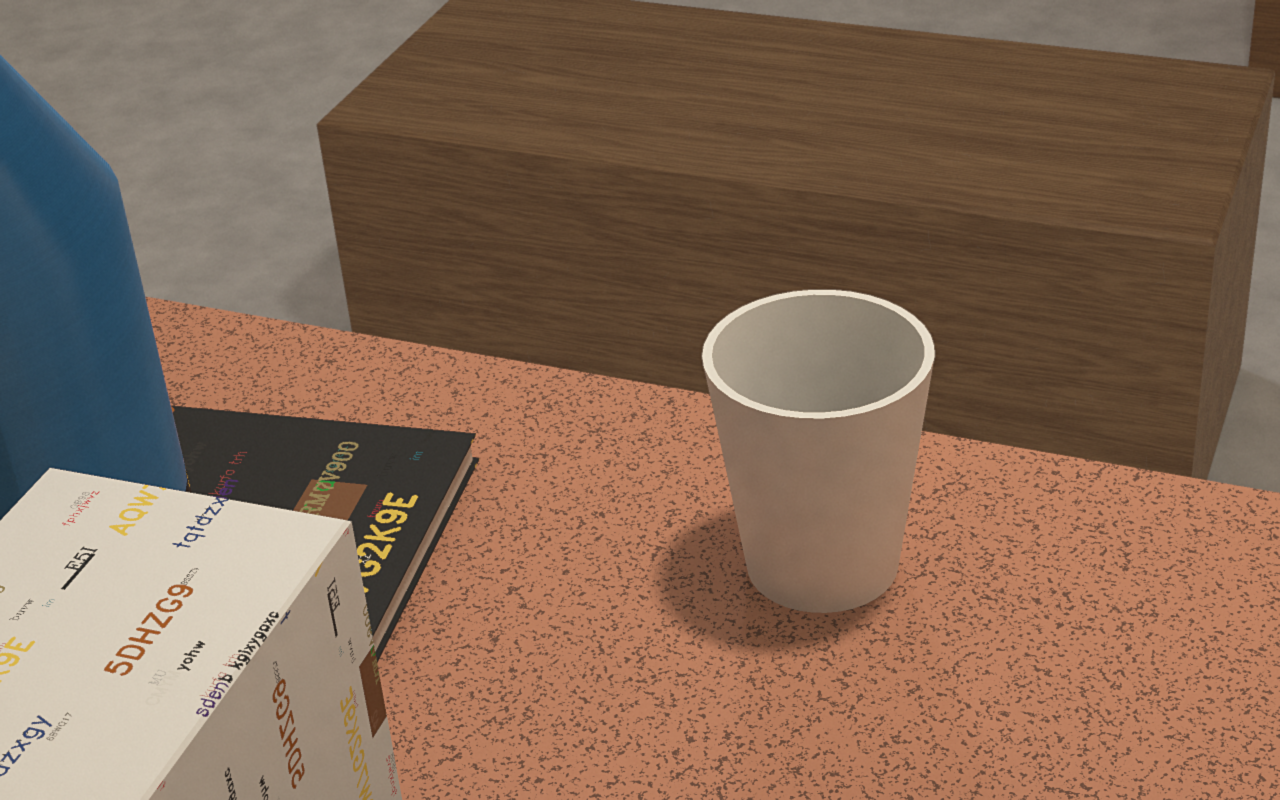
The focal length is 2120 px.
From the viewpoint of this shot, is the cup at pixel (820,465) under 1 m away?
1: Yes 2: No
1
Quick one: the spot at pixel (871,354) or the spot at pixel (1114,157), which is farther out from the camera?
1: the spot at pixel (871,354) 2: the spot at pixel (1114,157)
2
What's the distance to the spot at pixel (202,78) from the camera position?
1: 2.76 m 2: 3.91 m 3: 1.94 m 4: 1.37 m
1
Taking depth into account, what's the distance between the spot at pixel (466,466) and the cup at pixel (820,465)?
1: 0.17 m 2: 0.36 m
1
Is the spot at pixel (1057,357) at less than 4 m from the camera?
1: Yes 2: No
1
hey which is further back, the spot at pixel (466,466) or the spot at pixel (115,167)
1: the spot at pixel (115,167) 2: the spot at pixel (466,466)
1
